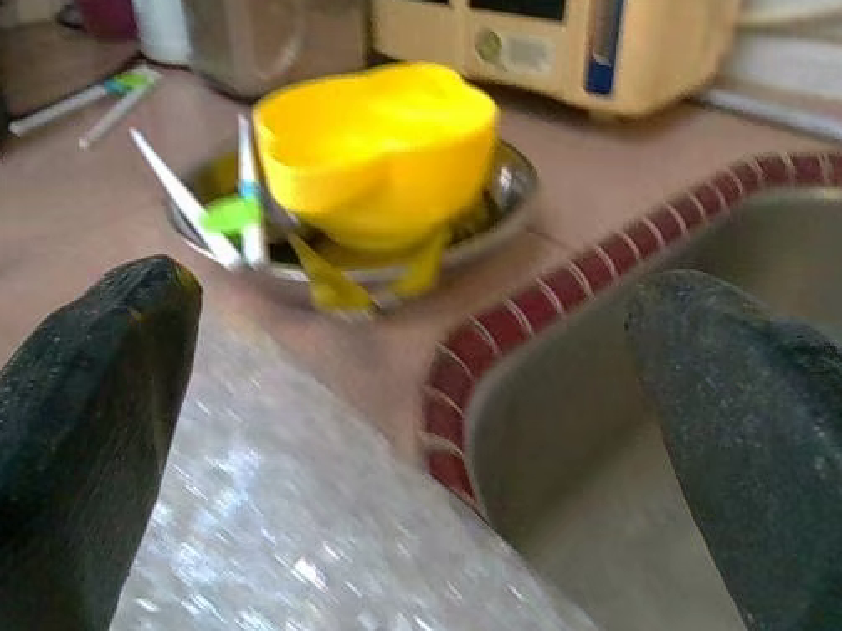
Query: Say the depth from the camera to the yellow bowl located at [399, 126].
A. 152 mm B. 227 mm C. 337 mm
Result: C
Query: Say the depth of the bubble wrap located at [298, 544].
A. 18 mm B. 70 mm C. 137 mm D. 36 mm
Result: C
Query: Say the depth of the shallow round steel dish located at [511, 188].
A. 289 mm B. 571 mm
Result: A
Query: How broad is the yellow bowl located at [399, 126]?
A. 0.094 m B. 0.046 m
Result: A
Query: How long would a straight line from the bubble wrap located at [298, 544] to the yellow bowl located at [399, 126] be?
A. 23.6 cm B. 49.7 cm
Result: A
